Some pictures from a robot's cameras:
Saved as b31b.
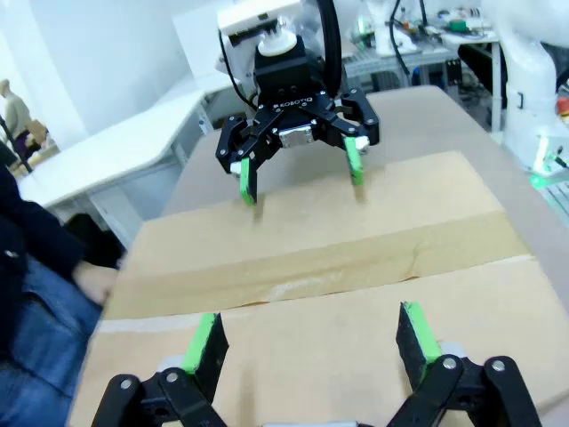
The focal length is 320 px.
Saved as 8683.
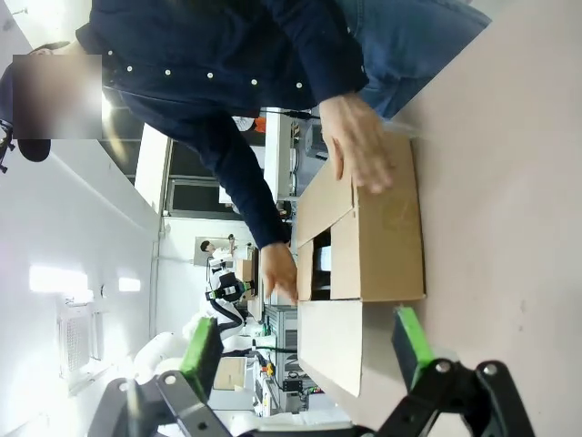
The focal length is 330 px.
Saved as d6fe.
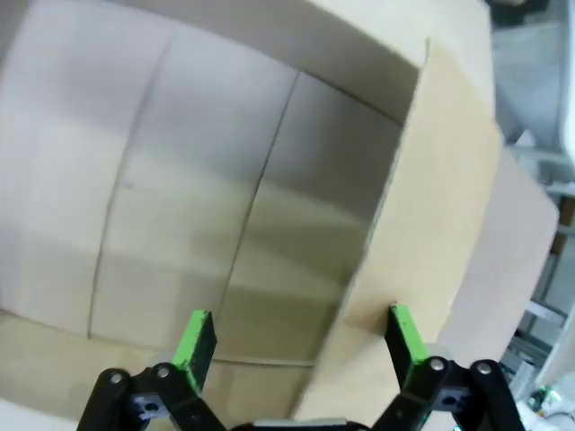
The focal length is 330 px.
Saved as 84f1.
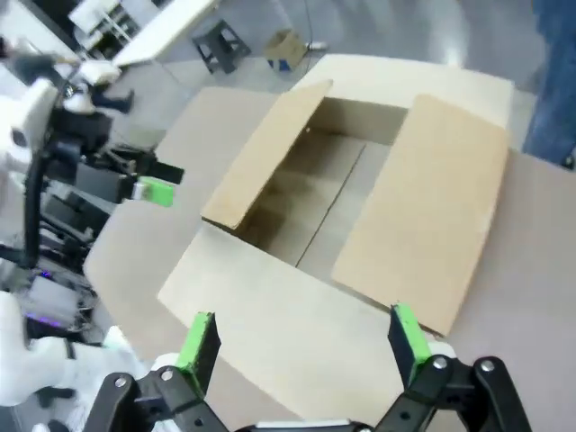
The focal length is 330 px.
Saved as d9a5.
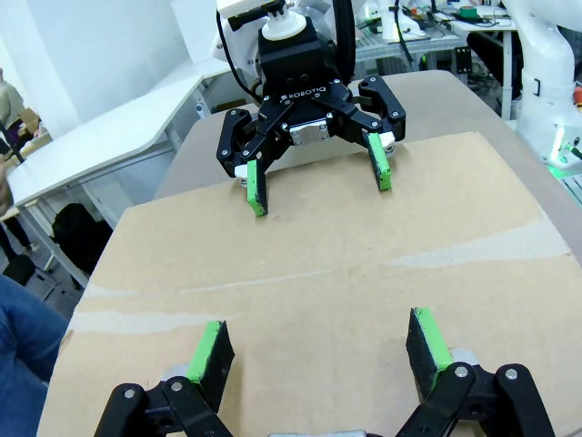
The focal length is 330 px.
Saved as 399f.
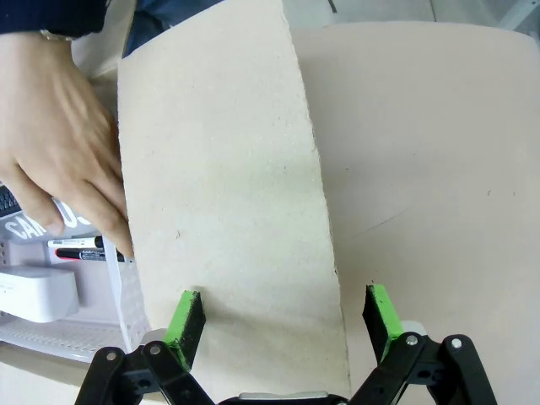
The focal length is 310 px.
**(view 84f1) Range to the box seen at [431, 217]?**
I'd estimate 295 millimetres.

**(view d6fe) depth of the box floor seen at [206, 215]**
The camera is 235 millimetres from the box floor seen at [206, 215].

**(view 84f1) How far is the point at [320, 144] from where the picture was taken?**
Approximately 556 millimetres.

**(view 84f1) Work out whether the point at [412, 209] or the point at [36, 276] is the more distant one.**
The point at [36, 276] is deeper.

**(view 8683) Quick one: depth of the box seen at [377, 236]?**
Estimated at 441 millimetres.

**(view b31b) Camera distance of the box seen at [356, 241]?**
The camera is 236 millimetres from the box seen at [356, 241].

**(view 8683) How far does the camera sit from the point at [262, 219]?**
The point at [262, 219] sits about 742 millimetres away.

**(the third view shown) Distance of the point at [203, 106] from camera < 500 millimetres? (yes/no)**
Yes.

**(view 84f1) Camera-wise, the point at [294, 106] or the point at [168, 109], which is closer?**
I'd say the point at [294, 106].

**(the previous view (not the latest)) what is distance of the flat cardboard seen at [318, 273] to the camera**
191 millimetres.

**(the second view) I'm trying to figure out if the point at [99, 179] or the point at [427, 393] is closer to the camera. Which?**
The point at [427, 393], I think.

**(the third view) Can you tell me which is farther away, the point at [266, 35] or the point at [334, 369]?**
Probably the point at [266, 35].

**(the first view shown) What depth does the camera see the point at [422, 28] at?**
About 1593 millimetres from the camera.

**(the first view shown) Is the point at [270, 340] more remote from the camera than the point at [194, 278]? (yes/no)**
No.

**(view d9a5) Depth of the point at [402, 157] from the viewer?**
Roughly 252 millimetres from the viewpoint.

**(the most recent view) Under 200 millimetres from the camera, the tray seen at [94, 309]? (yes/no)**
No.

